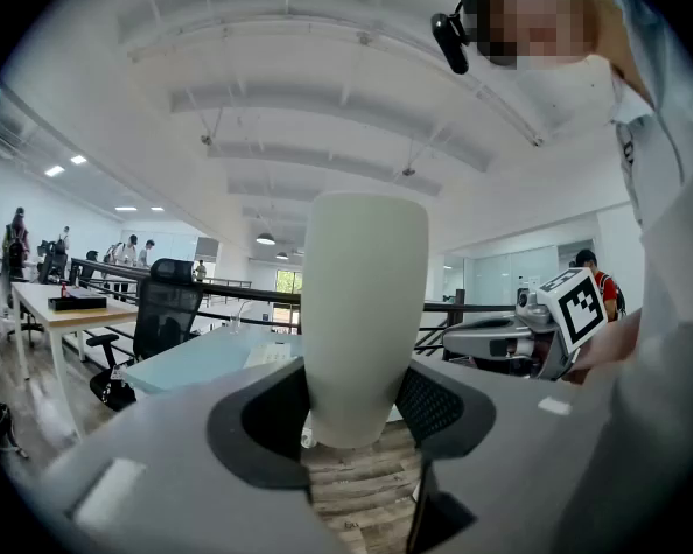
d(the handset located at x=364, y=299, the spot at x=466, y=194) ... 15.2 feet
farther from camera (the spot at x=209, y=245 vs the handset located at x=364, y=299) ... the spot at x=209, y=245
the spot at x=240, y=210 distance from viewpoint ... 18.2 feet
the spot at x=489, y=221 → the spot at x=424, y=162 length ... 5.8 feet
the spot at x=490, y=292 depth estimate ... 13.3 feet
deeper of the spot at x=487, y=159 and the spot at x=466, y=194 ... the spot at x=466, y=194
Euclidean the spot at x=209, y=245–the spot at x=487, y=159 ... 24.9 feet
